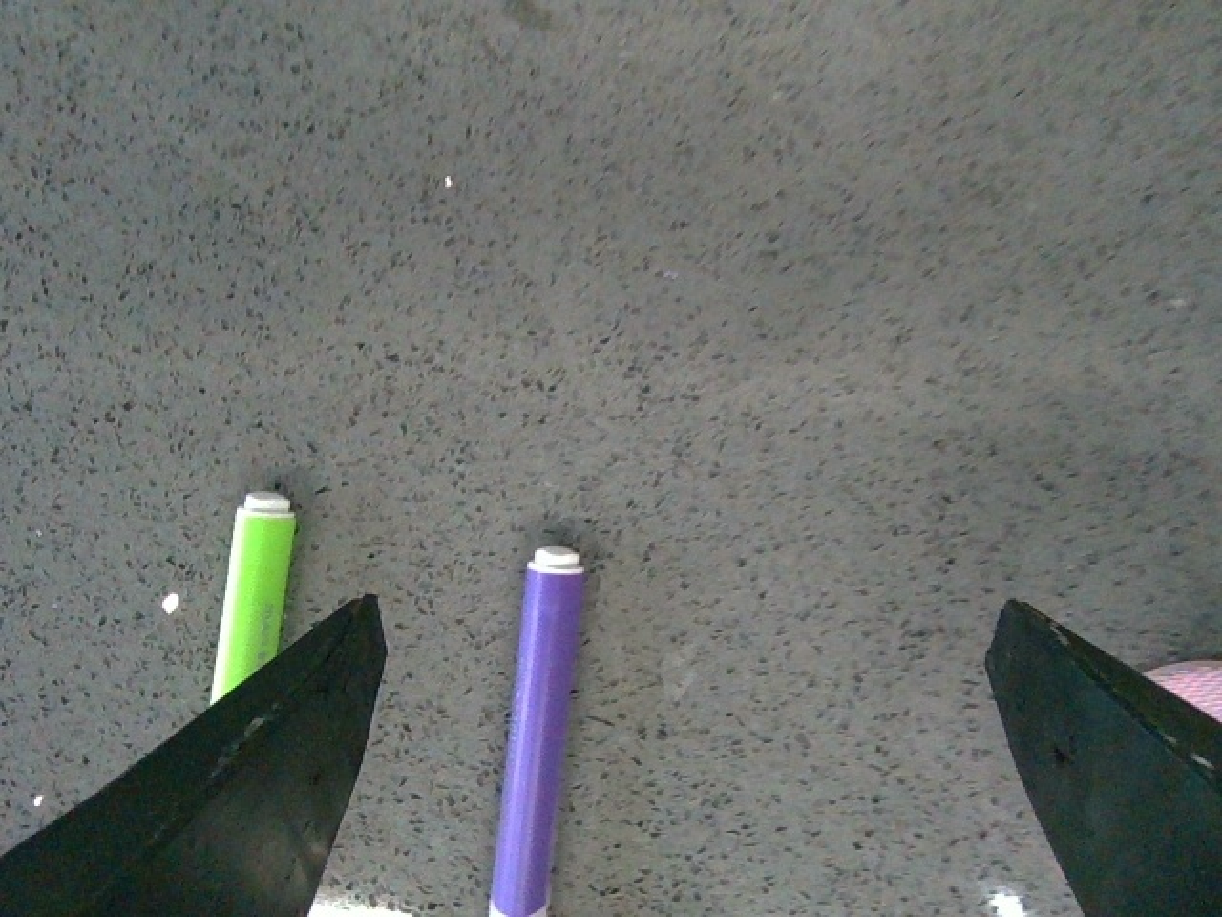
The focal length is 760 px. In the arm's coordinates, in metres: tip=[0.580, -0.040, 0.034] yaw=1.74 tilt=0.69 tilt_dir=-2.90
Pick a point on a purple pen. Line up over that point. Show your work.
Purple pen: at (554, 574)
Where the gripper would land: (658, 614)
Gap right in the picture ≈ -0.027 m
Gap up in the picture ≈ 0.011 m
Picture right, in the arm's axes = (cos(yaw), sin(yaw)) = (cos(1.74), sin(1.74)) = (-0.168, 0.986)
Picture up, in the arm's axes = (-sin(yaw), cos(yaw)) = (-0.986, -0.168)
Move = gap right * picture right + gap up * picture up = -0.027 * (-0.168, 0.986) + 0.011 * (-0.986, -0.168) = (-0.006, -0.028) m
Goal = tip + move = (0.580, -0.040) + (-0.006, -0.028) = (0.574, -0.068) m
Distance to move = sqrt((-0.006)^2 + (-0.028)^2) = 0.029 m
Lined up before the move (within 0.02 m)? 0.029 >= 0.02, so no
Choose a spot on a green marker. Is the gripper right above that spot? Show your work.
Green marker: at (264, 524)
Where the gripper would land: (658, 614)
Gap right in the picture ≈ -0.106 m
Gap up in the picture ≈ 0.022 m
Picture right, in the arm's axes = (cos(yaw), sin(yaw)) = (cos(1.74), sin(1.74)) = (-0.168, 0.986)
Picture up, in the arm's axes = (-sin(yaw), cos(yaw)) = (-0.986, -0.168)
Move = gap right * picture right + gap up * picture up = -0.106 * (-0.168, 0.986) + 0.022 * (-0.986, -0.168) = (-0.004, -0.108) m
Goal = tip + move = (0.580, -0.040) + (-0.004, -0.108) = (0.576, -0.148) m
Distance to move = sqrt((-0.004)^2 + (-0.108)^2) = 0.108 m
Lined up (within 0.02 m)? 0.108 >= 0.02, so no
